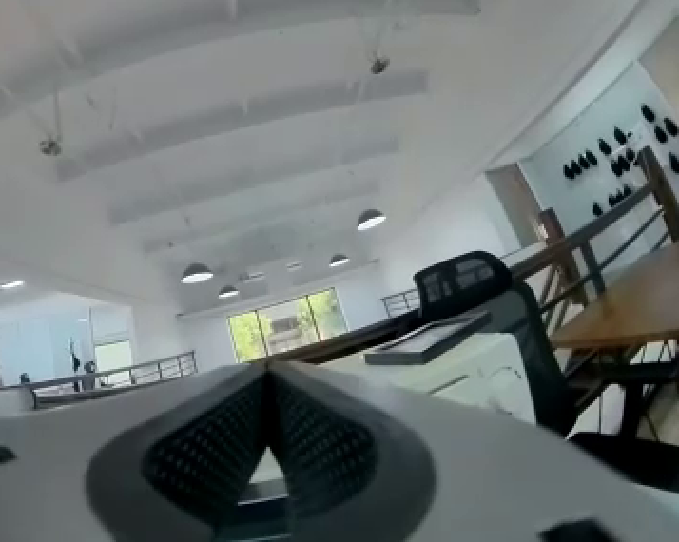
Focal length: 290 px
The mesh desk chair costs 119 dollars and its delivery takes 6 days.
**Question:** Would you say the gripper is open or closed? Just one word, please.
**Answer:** Closed

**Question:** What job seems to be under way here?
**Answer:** No clear task is going on, as the camera is mostly facing up into a bright room.

**Question:** Say the depth of the point at (14, 132). Answer in a sentence.
**Answer:** It's roughly 1.53m from the lens.

**Question:** How far does the point at (347, 139) lie from the point of view of this shot? Answer in a sentence.
**Answer:** I'd say 4.54m.

**Question:** How far back from the lens is the spot seen at (497, 362)? Tell me briefly.
**Answer:** 0.30m.

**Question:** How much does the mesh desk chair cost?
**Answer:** The mesh desk chair costs 119 dollars.

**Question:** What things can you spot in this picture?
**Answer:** Gripper, office chair, wooden table, railings, hanging lamps, window

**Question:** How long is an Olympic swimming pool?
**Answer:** An Olympic swimming pool is 50 metres long.

